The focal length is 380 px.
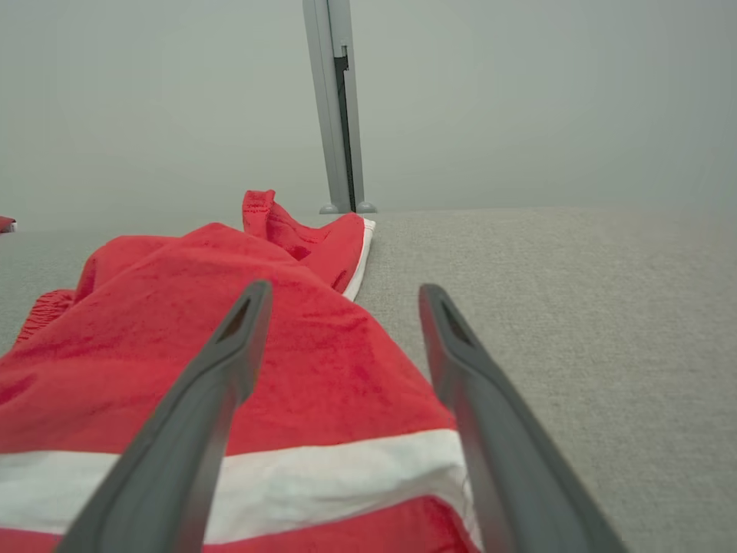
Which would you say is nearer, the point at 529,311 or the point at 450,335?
the point at 450,335

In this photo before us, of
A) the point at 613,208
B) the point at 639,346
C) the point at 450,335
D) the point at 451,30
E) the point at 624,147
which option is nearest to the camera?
the point at 450,335

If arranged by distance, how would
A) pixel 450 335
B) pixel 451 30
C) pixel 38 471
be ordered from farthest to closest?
pixel 451 30, pixel 38 471, pixel 450 335

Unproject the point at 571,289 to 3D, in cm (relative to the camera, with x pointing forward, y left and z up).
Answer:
(26.6, -14.1, -0.9)

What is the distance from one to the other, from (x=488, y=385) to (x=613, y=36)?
2.139 ft

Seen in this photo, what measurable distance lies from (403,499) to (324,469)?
3.3 cm

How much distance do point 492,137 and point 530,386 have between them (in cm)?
51.6

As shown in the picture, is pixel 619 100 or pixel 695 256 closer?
pixel 695 256

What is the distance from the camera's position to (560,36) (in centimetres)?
52.7

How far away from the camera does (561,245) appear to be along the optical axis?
1.050ft

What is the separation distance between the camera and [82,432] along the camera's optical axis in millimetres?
154

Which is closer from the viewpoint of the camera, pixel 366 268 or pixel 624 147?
pixel 366 268

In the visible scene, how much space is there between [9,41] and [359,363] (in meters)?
0.86

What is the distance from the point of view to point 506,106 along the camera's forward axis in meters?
0.59

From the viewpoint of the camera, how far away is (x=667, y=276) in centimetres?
27.4

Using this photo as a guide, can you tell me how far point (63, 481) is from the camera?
0.15 m

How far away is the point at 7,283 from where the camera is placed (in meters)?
0.33

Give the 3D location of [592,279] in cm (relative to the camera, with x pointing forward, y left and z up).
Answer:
(27.4, -16.0, -0.2)

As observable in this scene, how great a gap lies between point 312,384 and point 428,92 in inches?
21.45

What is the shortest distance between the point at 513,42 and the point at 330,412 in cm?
58.6

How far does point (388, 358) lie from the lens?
0.17 metres

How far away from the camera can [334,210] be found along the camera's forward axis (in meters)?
0.71

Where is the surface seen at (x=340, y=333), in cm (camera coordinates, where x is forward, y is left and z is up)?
(18.1, 1.4, -2.7)
